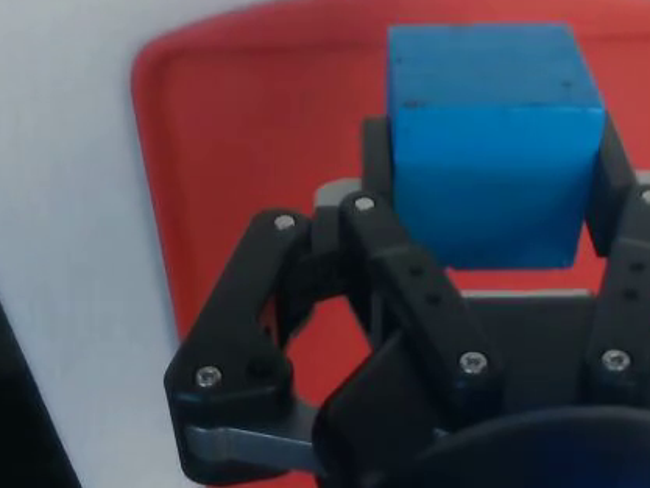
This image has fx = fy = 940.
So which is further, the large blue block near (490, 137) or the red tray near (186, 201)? The red tray
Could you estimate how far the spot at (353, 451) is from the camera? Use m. 0.132 meters
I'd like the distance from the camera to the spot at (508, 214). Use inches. 8.2 inches
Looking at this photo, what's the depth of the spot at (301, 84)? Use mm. 415 millimeters
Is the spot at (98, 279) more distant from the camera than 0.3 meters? Yep
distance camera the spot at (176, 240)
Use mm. 458 millimeters
